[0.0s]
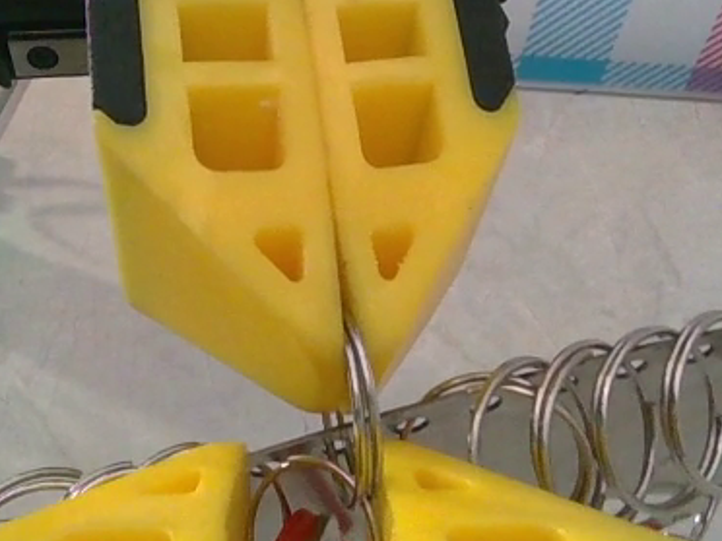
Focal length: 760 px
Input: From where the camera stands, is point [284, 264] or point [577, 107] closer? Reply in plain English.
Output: It's point [284, 264].
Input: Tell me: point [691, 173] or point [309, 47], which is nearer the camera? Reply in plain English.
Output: Point [309, 47] is nearer.
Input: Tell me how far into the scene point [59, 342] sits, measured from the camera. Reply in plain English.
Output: Around 0.423 metres.
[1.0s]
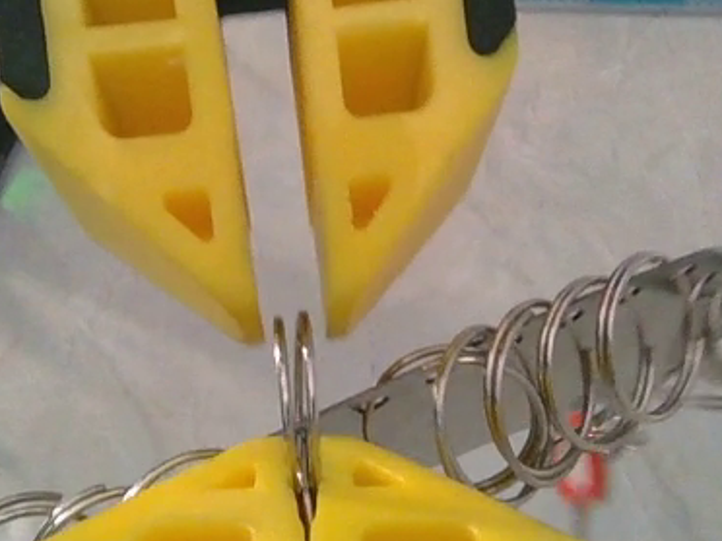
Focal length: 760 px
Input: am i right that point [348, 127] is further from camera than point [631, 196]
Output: No.
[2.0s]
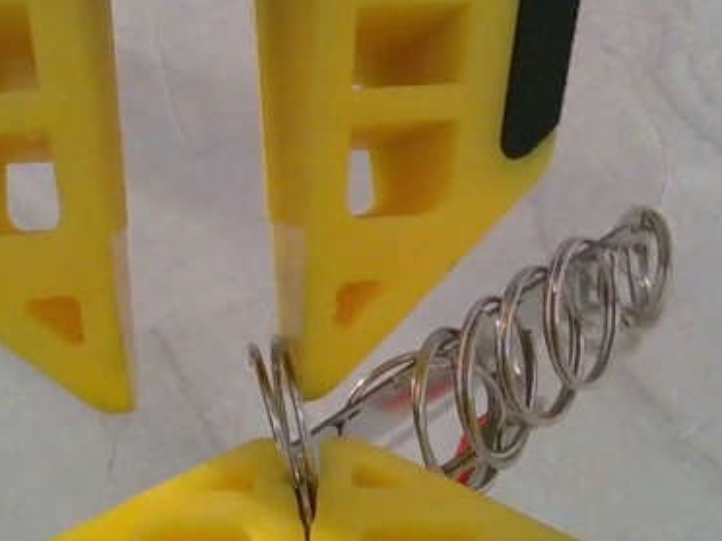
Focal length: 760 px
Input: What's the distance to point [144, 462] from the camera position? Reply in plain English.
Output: It's about 0.305 metres away.
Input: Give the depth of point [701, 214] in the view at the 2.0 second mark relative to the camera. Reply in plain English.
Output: Roughly 0.401 metres.
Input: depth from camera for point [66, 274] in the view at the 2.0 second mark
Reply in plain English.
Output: Looks like 0.071 metres.
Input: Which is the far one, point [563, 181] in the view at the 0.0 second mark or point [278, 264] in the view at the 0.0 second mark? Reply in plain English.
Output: The farther one is point [563, 181] in the view at the 0.0 second mark.
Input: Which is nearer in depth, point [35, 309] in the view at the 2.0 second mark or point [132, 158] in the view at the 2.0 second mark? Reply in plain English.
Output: Should be point [35, 309] in the view at the 2.0 second mark.
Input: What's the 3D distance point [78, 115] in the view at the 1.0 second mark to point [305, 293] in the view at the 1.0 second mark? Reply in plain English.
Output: Roughly 0.343 metres.
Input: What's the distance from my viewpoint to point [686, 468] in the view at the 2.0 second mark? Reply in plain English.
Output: It's 0.343 metres away.
